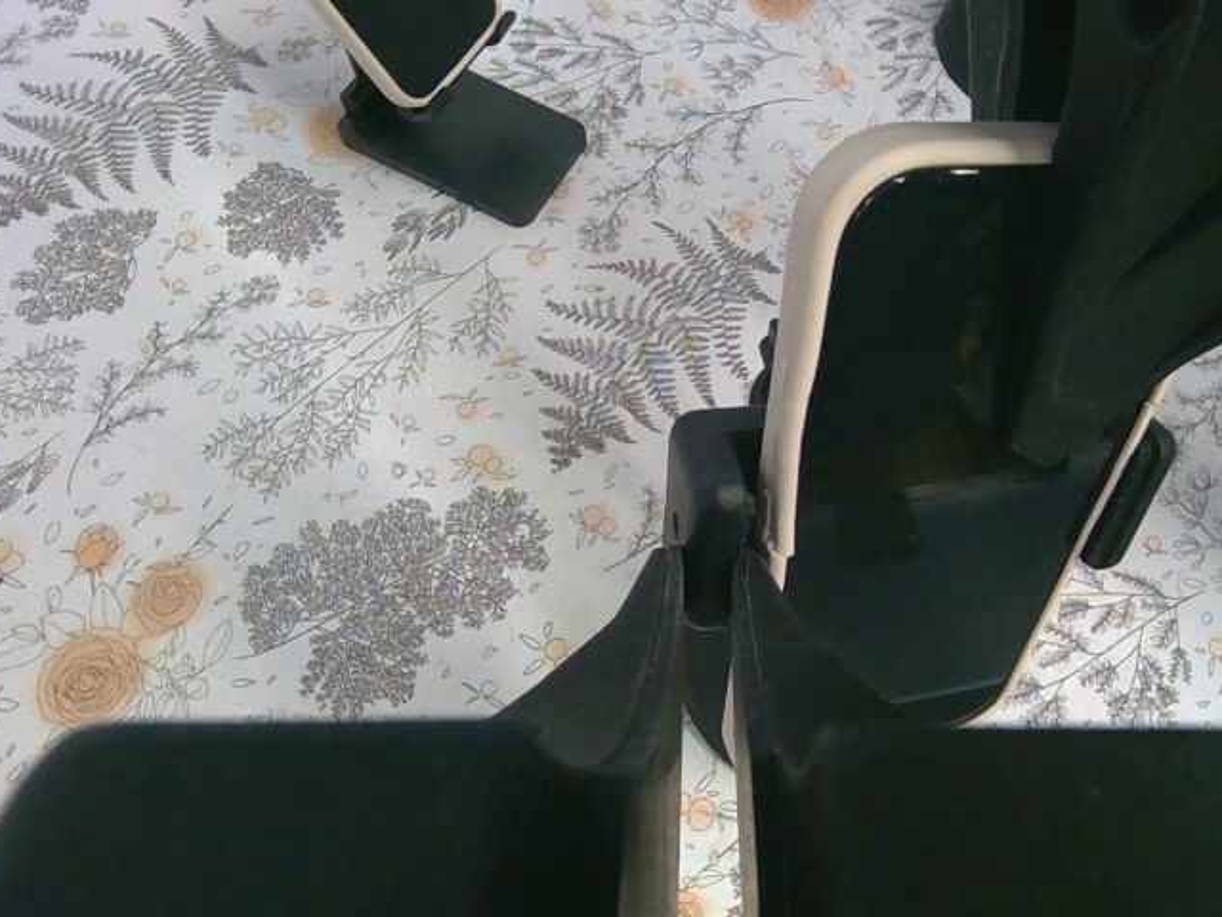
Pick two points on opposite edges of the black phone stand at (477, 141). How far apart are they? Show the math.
True size ≈ 11.5 cm
Edges: (352, 83), (561, 181)
Apparent size = sqrt((561 - 352)^2 + (181 - 83)^2) = 231 px
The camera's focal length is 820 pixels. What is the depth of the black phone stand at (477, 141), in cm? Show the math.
Depth = focal length * true size / apparent size = 820 * 11.5 / 231 = 40.8 cm
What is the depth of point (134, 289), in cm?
38.9
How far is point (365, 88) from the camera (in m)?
0.416
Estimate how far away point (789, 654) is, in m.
0.097
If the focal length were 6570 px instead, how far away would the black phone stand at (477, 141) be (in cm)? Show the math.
Depth = focal length * true size / apparent size = 6570 * 11.5 / 231 = 327.1 cm
